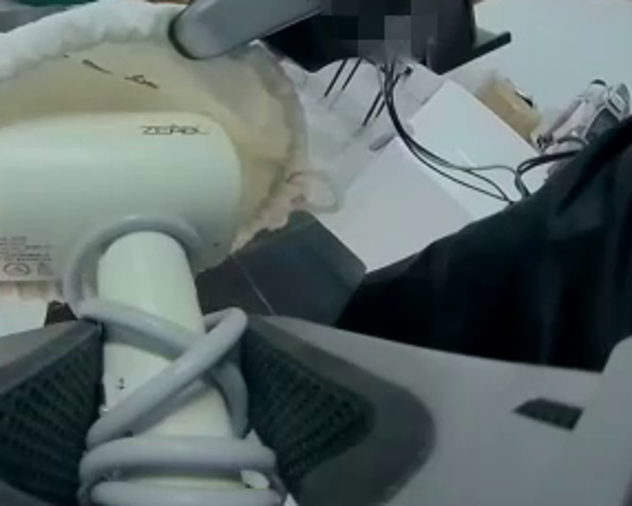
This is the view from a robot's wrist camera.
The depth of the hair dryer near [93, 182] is 0.087 meters.
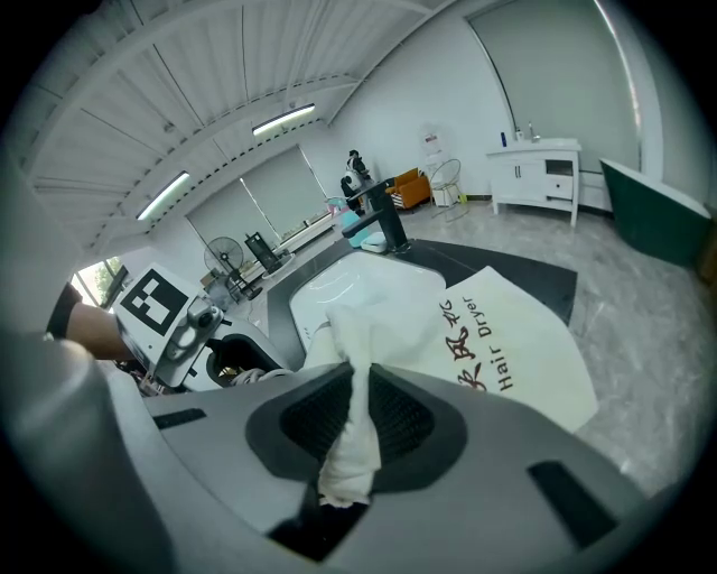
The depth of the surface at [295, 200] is 4.101 meters.
